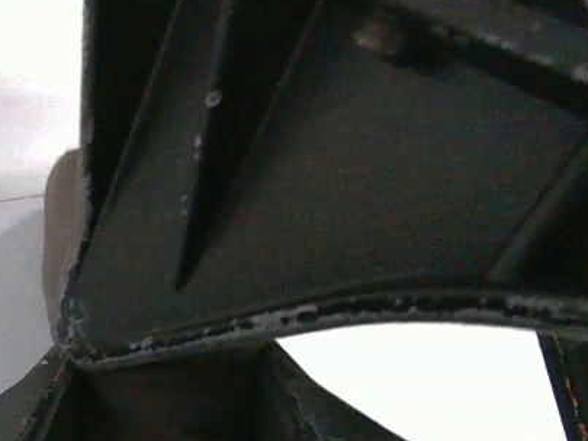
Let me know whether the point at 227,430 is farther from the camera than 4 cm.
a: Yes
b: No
a: Yes

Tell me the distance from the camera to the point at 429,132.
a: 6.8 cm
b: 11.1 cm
a: 6.8 cm

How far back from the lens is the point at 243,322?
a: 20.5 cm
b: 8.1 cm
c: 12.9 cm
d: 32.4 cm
b: 8.1 cm

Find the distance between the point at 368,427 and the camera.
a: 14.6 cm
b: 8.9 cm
b: 8.9 cm

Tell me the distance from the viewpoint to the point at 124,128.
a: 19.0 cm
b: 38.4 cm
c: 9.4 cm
c: 9.4 cm

